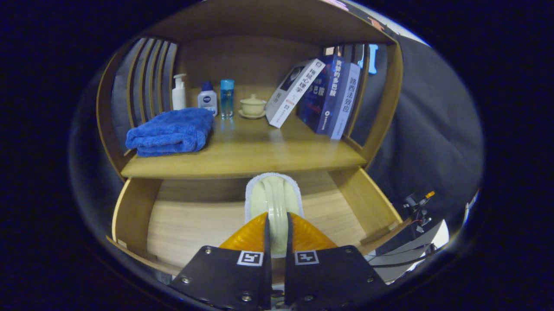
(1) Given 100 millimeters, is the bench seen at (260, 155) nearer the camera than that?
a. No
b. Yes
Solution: a. No
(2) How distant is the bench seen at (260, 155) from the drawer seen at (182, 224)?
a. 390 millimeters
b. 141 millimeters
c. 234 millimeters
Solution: c. 234 millimeters
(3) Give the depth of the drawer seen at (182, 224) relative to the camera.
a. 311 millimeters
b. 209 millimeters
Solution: b. 209 millimeters
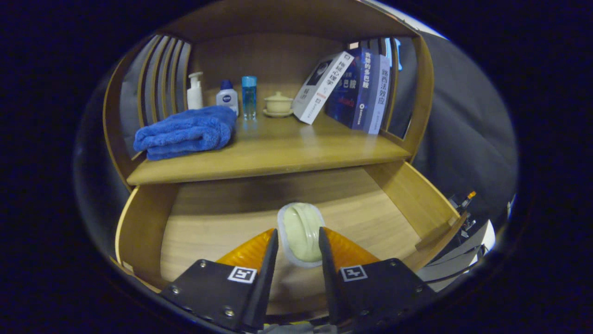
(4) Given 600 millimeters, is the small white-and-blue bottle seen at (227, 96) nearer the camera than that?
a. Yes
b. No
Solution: a. Yes
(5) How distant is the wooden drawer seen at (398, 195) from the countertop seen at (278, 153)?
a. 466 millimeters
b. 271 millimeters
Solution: b. 271 millimeters
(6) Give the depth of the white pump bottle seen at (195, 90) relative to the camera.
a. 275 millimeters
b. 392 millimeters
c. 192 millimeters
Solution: a. 275 millimeters
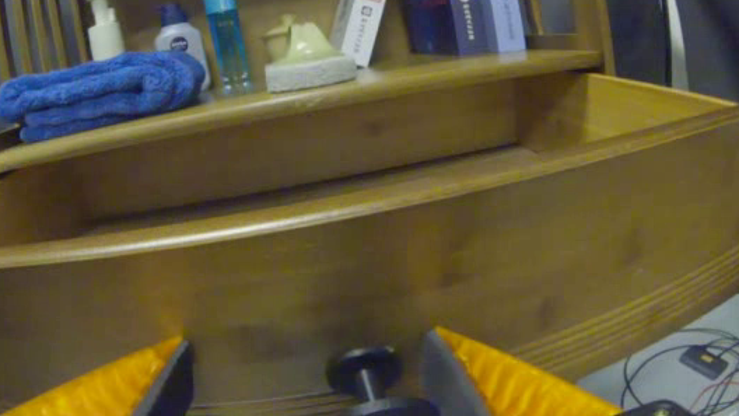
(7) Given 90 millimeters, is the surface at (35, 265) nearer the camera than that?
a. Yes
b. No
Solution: b. No
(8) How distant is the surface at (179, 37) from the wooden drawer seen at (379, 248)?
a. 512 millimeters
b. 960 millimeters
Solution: a. 512 millimeters
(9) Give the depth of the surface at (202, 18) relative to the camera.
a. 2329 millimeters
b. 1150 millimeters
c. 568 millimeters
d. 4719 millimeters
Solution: c. 568 millimeters
